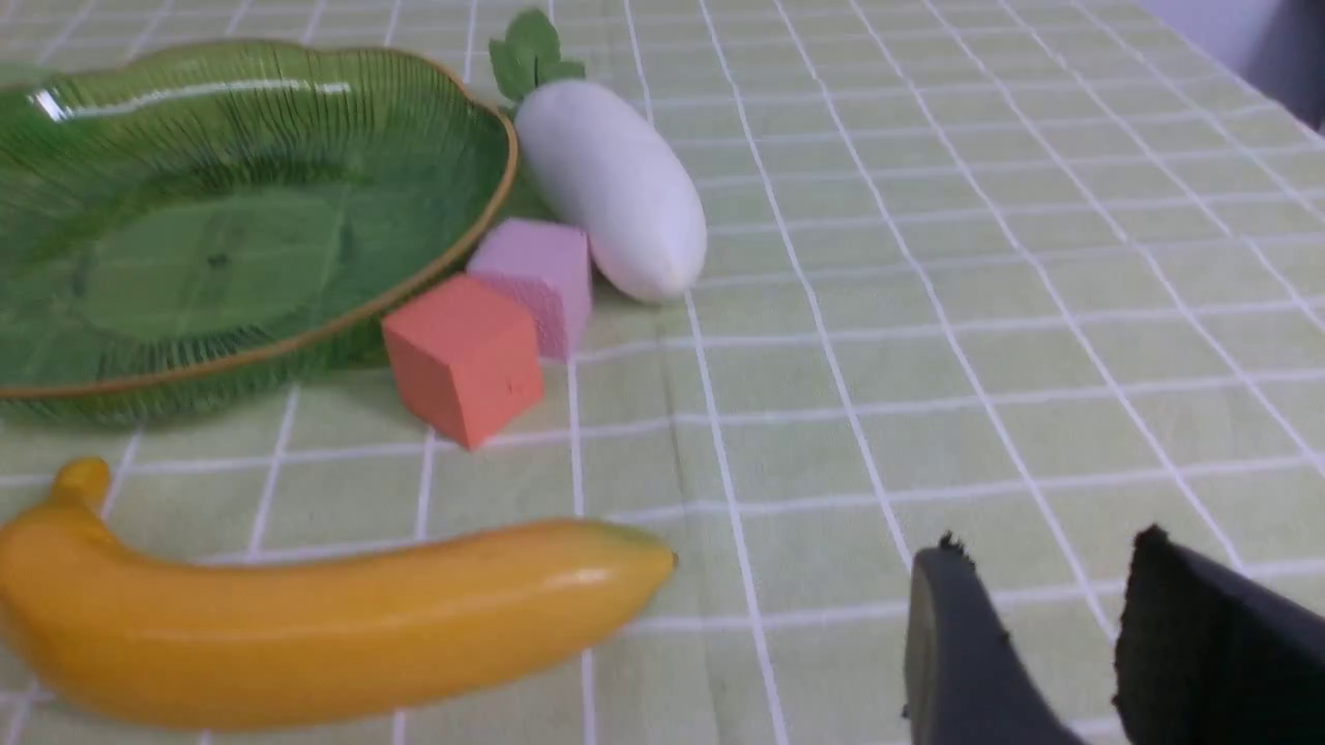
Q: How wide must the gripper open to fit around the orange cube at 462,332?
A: 57 millimetres
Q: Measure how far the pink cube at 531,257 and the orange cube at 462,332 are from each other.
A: 48 millimetres
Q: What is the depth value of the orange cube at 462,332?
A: 320 millimetres
